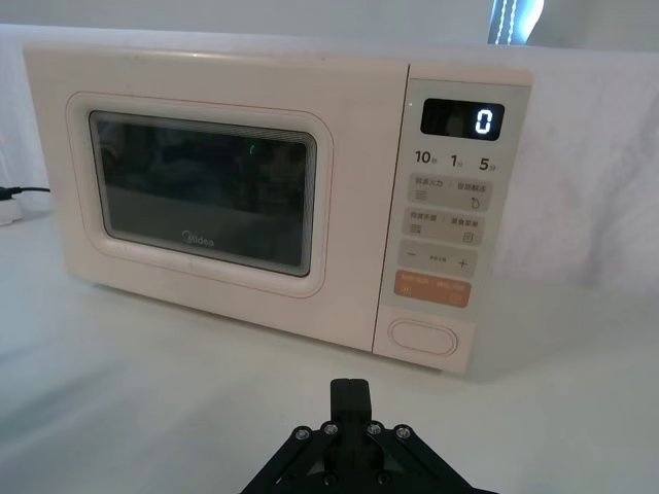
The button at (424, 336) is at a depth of 33.6 centimetres.
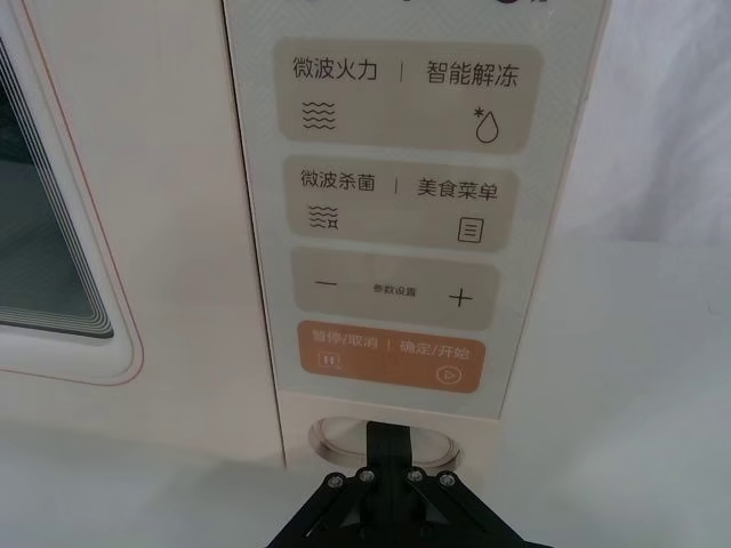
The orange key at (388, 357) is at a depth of 14.2 centimetres.
